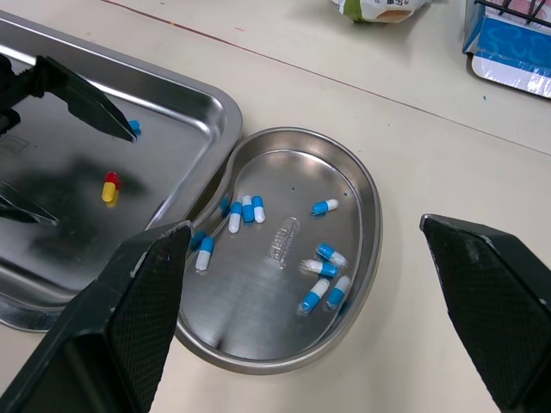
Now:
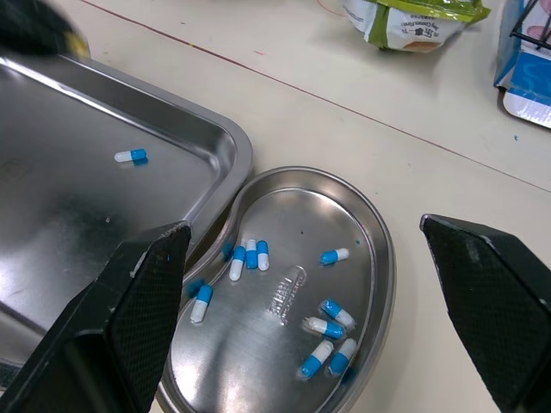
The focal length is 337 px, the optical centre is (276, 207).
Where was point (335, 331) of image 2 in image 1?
[330, 270]
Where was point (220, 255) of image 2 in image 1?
[219, 210]
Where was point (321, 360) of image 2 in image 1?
[319, 295]
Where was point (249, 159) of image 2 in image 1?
[239, 124]
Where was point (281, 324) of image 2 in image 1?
[281, 268]
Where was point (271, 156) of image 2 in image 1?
[259, 118]
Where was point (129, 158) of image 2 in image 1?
hidden
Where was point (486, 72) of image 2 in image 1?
[455, 40]
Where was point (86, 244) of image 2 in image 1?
[89, 209]
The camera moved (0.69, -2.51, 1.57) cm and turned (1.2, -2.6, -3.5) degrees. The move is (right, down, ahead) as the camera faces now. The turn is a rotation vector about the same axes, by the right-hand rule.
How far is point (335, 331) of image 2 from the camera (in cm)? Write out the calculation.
Match in image 1: (330, 270)
Lens distortion: small
With the camera's turn undone = (330, 270) rotated by (-1.2, 2.6, 3.5) degrees = (342, 282)
Shift in y = 282 - 331 = -49 px
Pixels from centre = 282 - 207 = 75 px
Depth = (focal length * move down - pixels from centre * move ahead) / shift = (337 * (-2.51) - 75 * 1.57) / (-49) = (-845.87 - 117.75) / (-49) = -963.62 / (-49) = 19.7 cm
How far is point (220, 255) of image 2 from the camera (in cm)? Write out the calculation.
Match in image 1: (219, 210)
Lens distortion: small
With the camera's turn undone = (219, 210) rotated by (-1.2, 2.6, 3.5) degrees = (234, 214)
Shift in y = 214 - 255 = -41 px
Pixels from centre = 214 - 207 = 7 px
Depth = (focal length * move down - pixels from centre * move ahead) / shift = (337 * (-2.51) - 7 * 1.57) / (-41) = (-845.87 - 10.99) / (-41) = -856.86 / (-41) = 20.9 cm
